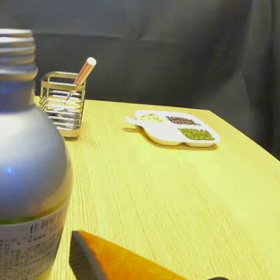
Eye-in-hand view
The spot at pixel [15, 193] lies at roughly 3.3 in from the camera.
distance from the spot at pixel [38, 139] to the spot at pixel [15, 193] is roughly 0.9 in
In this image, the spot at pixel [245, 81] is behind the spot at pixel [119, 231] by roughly 21.2 in.
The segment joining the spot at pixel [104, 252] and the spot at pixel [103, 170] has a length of 9.5 in.
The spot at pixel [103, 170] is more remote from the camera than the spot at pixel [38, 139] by 10.7 in.
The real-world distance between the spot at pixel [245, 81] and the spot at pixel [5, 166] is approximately 33.1 in.
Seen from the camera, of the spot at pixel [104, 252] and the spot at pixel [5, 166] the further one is the spot at pixel [104, 252].
